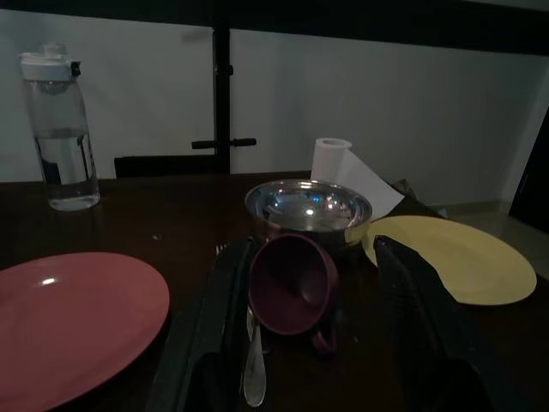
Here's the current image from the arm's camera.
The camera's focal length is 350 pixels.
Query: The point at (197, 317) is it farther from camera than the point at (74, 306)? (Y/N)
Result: N
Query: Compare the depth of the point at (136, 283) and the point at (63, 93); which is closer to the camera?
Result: the point at (136, 283)
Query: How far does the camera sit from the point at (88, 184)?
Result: 56.2 centimetres
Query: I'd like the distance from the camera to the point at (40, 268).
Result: 39.2 centimetres
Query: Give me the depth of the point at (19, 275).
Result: 37.6 centimetres
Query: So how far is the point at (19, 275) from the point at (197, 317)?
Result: 40.4 centimetres
